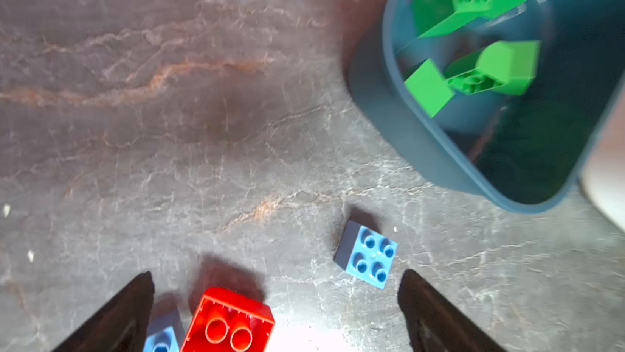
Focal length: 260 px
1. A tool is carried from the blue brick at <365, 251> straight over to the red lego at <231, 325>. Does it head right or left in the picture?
left
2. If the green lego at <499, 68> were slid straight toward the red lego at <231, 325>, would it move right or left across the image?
left
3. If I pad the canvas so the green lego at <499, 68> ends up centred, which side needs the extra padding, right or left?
right
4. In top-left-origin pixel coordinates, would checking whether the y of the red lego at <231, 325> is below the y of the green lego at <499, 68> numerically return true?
no
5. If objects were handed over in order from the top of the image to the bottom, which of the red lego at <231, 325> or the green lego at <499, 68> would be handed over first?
the green lego
